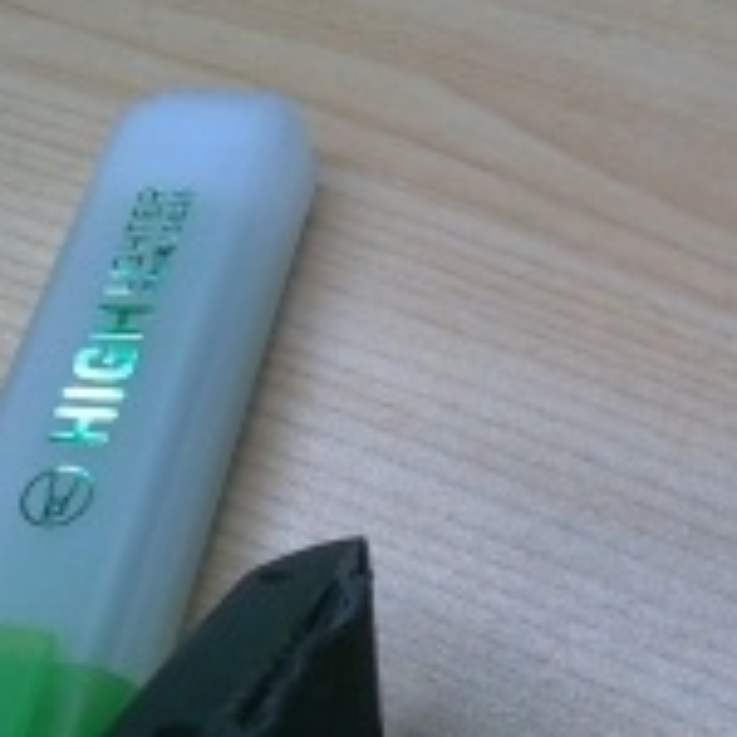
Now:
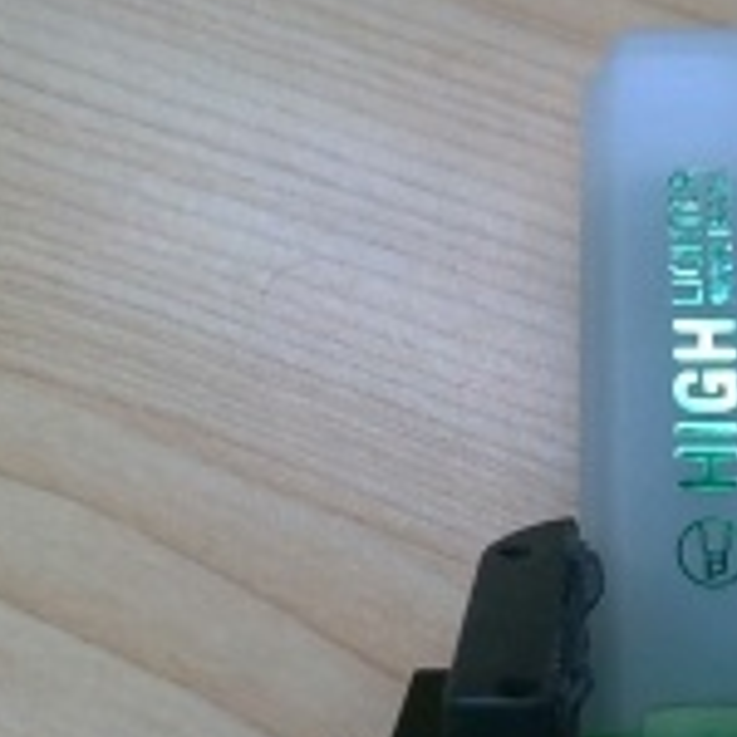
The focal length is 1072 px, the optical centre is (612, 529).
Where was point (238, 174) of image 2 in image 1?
out of view
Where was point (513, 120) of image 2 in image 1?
[18, 151]
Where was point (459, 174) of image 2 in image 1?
out of view
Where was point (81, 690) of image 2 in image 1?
out of view
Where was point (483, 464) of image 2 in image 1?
out of view
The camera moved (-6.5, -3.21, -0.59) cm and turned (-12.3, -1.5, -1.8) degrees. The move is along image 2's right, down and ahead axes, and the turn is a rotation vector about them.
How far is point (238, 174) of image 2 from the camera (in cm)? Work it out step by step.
In image 1: out of view, so can't triangulate
Depth ≈ 14.1 cm
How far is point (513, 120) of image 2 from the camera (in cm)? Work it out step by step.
In image 1: (18, 151)
Lens distortion: small
Corrected for the turn = (18, 151) rotated by (12.3, 1.5, 1.8) degrees = (9, -146)
Parallax in x = 9 - 513 = -504 px
Pixels from centre = 9 - 612 = -603 px
Depth = (focal length * move right - pixels from centre * move ahead) / parallax = (1072 * (-6.5) - (-603) * (-0.59)) / (-504) = (-6968 - 355.77) / (-504) = -7323.77 / (-504) = 14.5 cm
